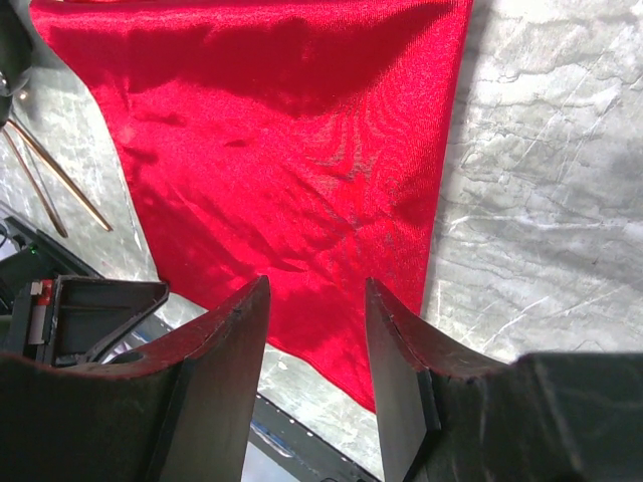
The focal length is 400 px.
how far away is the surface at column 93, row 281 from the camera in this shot The range from the camera to the surface at column 93, row 281 is 316 millimeters.
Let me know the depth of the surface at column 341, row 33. The distance between the lens and the surface at column 341, row 33 is 149 millimeters.
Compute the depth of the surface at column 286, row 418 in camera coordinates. The surface at column 286, row 418 lies at roughly 376 millimeters from the camera.
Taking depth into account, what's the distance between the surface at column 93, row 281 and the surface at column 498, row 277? The real-world distance between the surface at column 93, row 281 and the surface at column 498, row 277 is approximately 301 millimeters.
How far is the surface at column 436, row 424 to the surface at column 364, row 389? The surface at column 436, row 424 and the surface at column 364, row 389 sit about 220 millimeters from each other.
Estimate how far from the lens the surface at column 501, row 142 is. In camera coordinates, the surface at column 501, row 142 has a depth of 142 millimeters.
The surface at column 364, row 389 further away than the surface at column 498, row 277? Yes
